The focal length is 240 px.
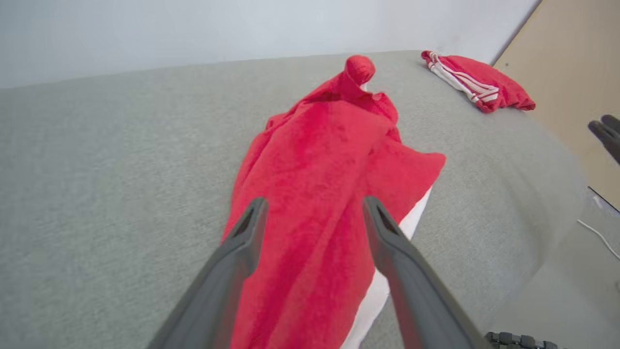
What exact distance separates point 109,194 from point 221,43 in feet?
1.410

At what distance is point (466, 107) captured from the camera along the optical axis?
44.1cm

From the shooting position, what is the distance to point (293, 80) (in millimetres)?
369

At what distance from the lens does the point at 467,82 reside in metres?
0.466

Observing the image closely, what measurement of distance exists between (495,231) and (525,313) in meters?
0.625

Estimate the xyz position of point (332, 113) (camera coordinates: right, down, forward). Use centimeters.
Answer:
(2.3, -5.2, 22.6)

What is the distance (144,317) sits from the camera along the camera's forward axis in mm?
151

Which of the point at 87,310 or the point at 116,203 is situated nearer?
the point at 87,310

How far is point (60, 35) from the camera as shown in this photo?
36.5cm

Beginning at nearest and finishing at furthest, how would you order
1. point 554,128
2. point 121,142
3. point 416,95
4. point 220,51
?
point 121,142 → point 416,95 → point 220,51 → point 554,128

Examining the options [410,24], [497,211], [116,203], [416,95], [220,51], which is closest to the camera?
[116,203]

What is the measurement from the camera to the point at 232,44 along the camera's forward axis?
1.715ft

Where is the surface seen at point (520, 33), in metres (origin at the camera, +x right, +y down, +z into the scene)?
(1.017, -0.646, 1.082)

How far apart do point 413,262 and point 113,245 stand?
206 millimetres

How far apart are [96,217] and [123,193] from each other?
2.6 cm

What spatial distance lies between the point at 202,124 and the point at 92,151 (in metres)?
0.104

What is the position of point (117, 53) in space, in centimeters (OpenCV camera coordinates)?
(-35.3, -21.3, 42.6)

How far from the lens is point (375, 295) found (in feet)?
0.619

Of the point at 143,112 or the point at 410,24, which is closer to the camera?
the point at 143,112

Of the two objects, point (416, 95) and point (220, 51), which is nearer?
point (416, 95)

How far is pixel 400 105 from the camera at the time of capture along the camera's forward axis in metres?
0.380

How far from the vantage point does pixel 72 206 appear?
18.3 centimetres

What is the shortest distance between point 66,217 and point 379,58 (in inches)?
21.93
